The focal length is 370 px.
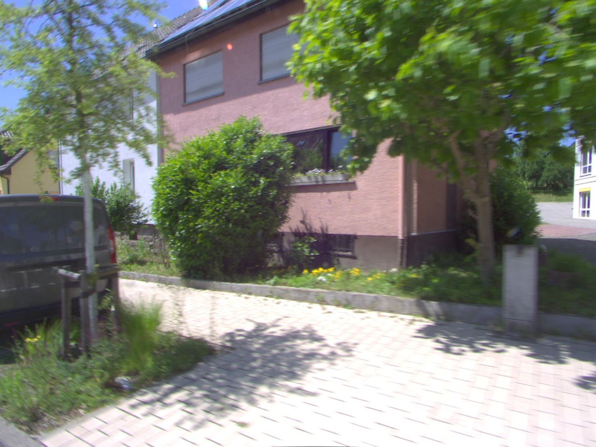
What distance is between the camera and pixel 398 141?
544cm

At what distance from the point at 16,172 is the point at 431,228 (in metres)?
25.7

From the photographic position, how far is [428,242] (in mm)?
8181

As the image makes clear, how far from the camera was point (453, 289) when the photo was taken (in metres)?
5.29

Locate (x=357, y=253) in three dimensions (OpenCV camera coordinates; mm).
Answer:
(1390, 679, 8429)

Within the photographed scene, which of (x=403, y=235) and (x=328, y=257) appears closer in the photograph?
(x=403, y=235)

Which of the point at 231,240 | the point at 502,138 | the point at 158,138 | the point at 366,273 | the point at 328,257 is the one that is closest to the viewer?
the point at 158,138

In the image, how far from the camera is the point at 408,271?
731cm

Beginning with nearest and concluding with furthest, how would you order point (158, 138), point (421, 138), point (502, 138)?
point (158, 138) < point (421, 138) < point (502, 138)

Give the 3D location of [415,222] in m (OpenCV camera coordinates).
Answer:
(2.48, -0.03, 7.61)

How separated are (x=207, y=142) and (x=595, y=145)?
6529 mm

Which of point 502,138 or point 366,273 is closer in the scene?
point 502,138

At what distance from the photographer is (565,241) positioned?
14160mm

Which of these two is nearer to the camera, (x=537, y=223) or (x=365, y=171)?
(x=365, y=171)

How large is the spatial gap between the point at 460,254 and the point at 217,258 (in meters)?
6.21

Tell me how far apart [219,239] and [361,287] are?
3.01m

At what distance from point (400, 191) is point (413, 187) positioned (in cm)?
26

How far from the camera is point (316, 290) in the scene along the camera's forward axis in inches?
238

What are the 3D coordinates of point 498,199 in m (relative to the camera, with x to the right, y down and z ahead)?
(5.33, -0.61, 9.50)

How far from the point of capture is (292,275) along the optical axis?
7061 millimetres

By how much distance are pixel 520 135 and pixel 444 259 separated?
352 centimetres

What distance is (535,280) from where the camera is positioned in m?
3.96

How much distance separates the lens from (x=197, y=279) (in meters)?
7.75
